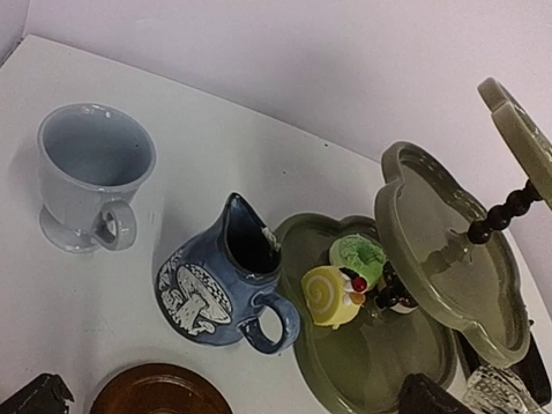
**In a photo editor, should I drag the cup left or right to bring it horizontally closer to the green donut?**
right

**Is it true that the cup is anywhere but the left half of the image?**
no

**In a left-right flipped copy of this image, is the green donut to the left or right of the gripper?**
left

